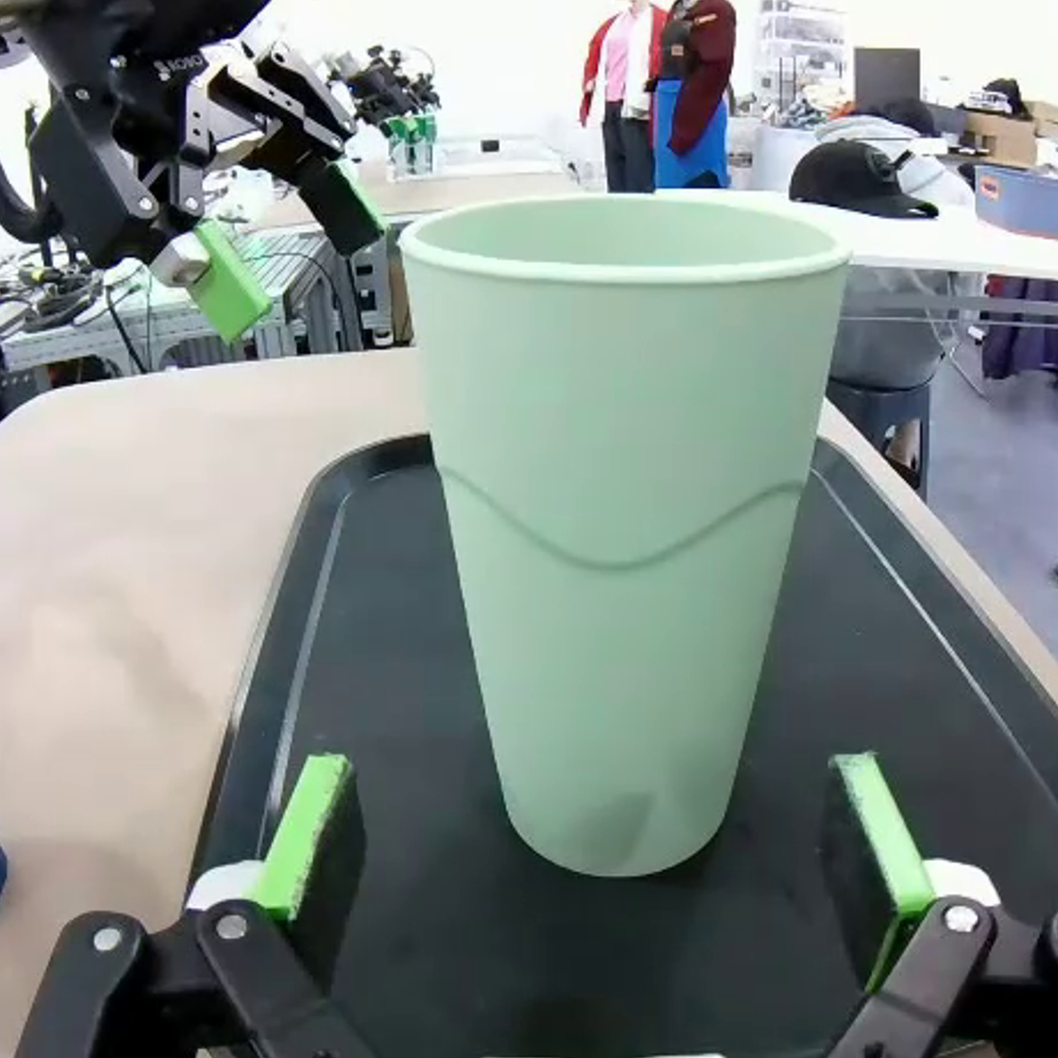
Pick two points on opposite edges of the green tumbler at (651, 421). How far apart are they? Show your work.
Real size ≈ 16.5 cm
Edges: (617, 196), (715, 828)
Apparent size = √((715 − 617)² + (828 − 196)²) = 640 px
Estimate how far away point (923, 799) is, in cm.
22.9
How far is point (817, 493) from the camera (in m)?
0.394
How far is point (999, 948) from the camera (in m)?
0.086
